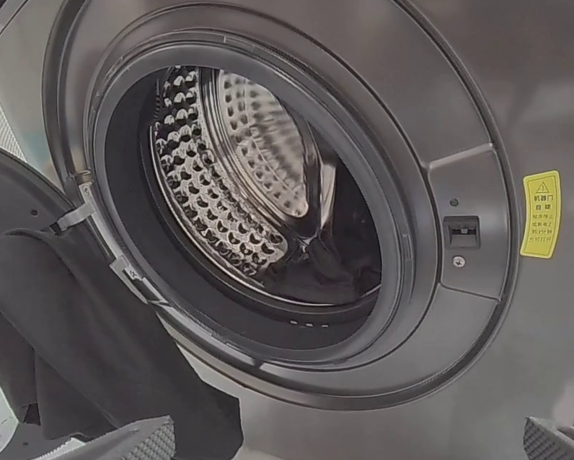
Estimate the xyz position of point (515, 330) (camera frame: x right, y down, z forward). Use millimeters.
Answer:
(157, 70, 224)

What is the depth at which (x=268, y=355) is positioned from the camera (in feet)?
1.318

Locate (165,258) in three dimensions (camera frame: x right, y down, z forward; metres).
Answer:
(-0.143, 0.032, 0.436)

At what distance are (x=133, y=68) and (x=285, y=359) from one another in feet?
1.005

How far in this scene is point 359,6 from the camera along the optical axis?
0.169m

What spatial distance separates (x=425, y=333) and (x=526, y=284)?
0.310 ft

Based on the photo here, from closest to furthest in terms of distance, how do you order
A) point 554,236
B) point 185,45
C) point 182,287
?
1. point 554,236
2. point 185,45
3. point 182,287

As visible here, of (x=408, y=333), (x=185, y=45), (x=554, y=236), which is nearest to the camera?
(x=554, y=236)

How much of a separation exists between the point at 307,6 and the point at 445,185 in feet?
0.413

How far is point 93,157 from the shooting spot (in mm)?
353

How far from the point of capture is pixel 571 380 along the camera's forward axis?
22.2 cm

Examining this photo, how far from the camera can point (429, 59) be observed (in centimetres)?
16.6

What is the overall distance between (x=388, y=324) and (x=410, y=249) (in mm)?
80

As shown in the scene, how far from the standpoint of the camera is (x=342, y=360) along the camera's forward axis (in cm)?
34.3

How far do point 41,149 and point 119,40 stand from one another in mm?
211

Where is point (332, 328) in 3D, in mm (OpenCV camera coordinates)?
(45, 101, 376)

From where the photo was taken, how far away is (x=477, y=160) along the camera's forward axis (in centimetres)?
18.3

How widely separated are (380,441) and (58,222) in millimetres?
440

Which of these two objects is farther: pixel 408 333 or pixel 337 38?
pixel 408 333

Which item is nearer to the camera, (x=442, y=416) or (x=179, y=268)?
(x=442, y=416)

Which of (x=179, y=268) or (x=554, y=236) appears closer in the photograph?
(x=554, y=236)

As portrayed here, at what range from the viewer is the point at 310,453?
0.513 metres

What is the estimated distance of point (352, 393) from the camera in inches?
14.52
